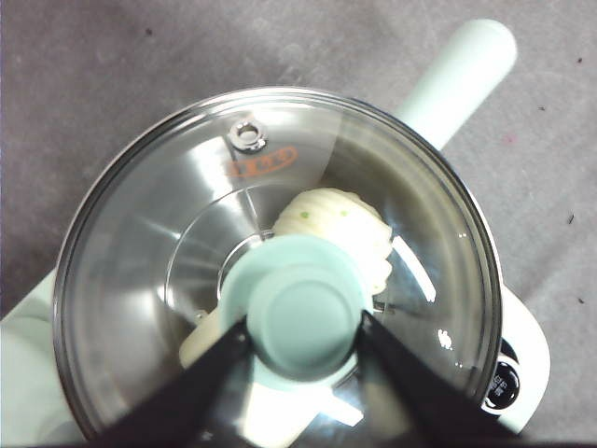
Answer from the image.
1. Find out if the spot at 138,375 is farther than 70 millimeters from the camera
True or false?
true
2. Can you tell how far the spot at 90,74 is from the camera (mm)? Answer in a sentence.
The depth of the spot at 90,74 is 287 millimeters.
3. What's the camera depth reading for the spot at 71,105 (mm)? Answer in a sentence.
The distance between the lens and the spot at 71,105 is 284 millimeters.
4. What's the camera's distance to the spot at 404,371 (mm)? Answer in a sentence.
The spot at 404,371 is at a depth of 86 millimeters.
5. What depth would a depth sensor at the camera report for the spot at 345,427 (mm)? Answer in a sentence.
The z-distance from the camera to the spot at 345,427 is 184 millimeters.
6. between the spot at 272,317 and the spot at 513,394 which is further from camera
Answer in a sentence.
Of the spot at 272,317 and the spot at 513,394, the one with the larger depth is the spot at 513,394.
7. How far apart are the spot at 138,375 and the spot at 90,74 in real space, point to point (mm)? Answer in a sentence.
The distance from the spot at 138,375 to the spot at 90,74 is 217 millimeters.
